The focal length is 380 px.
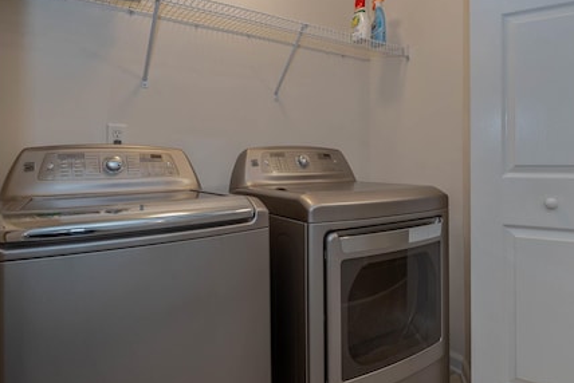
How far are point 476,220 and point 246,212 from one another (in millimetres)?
1007

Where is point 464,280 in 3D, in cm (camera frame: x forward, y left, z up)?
(194, -89, -44)

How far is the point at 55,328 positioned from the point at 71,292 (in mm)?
78

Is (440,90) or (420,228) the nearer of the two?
(420,228)

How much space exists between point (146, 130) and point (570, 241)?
1697 mm

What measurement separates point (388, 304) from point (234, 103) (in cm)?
113

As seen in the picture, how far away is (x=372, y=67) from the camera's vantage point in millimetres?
2296

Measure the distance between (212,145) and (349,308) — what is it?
3.12 feet

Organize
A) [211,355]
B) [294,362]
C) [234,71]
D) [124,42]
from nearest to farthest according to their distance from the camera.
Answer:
1. [211,355]
2. [294,362]
3. [124,42]
4. [234,71]

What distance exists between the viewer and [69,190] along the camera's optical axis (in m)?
1.24

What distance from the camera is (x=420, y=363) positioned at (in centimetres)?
147

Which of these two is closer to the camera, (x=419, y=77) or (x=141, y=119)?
(x=141, y=119)

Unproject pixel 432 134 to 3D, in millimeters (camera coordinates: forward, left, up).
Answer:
(2022, -781, 310)

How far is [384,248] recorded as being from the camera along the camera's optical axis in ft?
4.37

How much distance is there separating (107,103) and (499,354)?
185 cm

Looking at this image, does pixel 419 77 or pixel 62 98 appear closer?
pixel 62 98

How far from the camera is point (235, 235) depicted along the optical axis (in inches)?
43.0

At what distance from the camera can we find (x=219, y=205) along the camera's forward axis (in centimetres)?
107

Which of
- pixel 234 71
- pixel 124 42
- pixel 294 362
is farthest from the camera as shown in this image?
pixel 234 71

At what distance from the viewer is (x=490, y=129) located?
1.51m

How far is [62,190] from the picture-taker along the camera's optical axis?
124 centimetres

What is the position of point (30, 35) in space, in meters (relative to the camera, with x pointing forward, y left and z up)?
(1.35, 0.92, 0.56)

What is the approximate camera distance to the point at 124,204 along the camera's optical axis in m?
1.05
